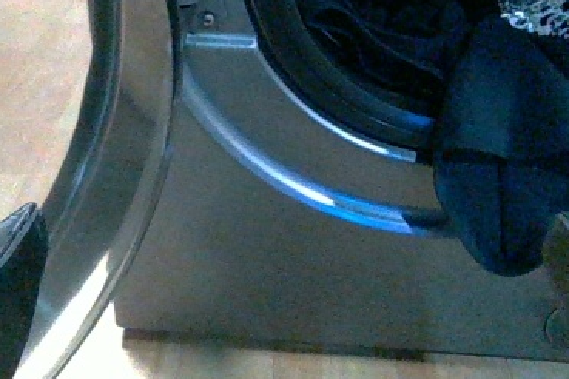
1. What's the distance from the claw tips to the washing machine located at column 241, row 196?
Looks like 42 cm.
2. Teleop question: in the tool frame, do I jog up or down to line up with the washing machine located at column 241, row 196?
Move down.
